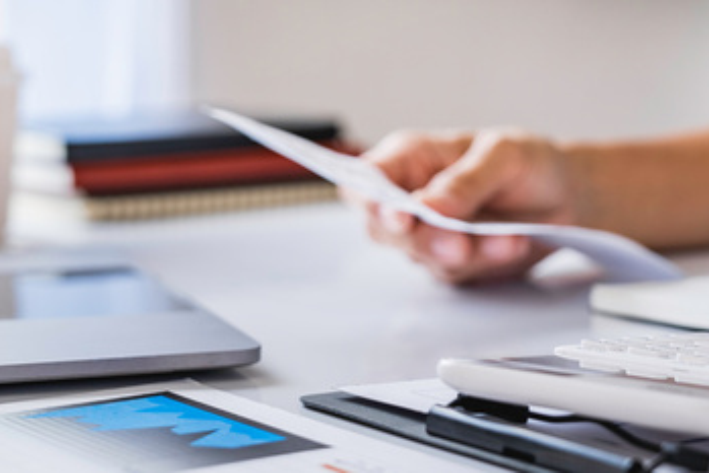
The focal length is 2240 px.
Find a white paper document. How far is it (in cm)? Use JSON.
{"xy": [395, 195], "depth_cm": 103.9}
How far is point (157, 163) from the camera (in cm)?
140.3
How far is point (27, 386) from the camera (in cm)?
85.2
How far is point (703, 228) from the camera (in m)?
1.280
